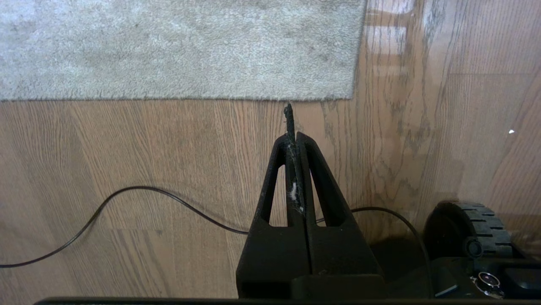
Compute the norm of the vector from the rug at (x=177, y=47) to the surface at (x=473, y=223).
[A] 113.3 centimetres
[B] 53.6 centimetres
Answer: [B]
Which is the far one, the surface at (x=180, y=18) or the surface at (x=72, y=121)?
[A] the surface at (x=72, y=121)
[B] the surface at (x=180, y=18)
Answer: [A]
Has the rug at (x=177, y=47) got more than 80 centimetres of space between it and the camera?
[A] No
[B] Yes
Answer: [A]
Now find how far the surface at (x=180, y=18) is from the surface at (x=73, y=267).
[A] 123.3 centimetres
[B] 60.9 centimetres
Answer: [B]
Estimate how far from the lens the surface at (x=264, y=124) is.
[A] 103.5 centimetres
[B] 32.2 centimetres
[C] 47.6 centimetres
[D] 70.2 centimetres
Answer: [C]
distance from camera to the surface at (x=73, y=267)?
[A] 16.1 centimetres
[B] 63.3 centimetres
[C] 31.9 centimetres
[D] 125.6 centimetres
Answer: [B]
How far is the surface at (x=264, y=124) away from the surface at (x=103, y=105)?
[A] 19.6 centimetres
[B] 27.6 centimetres
[C] 39.0 centimetres
[D] 55.1 centimetres
Answer: [B]
Report the depth value at the surface at (x=145, y=56).
[A] 11.2 centimetres
[B] 42.4 centimetres
[C] 21.8 centimetres
Answer: [B]
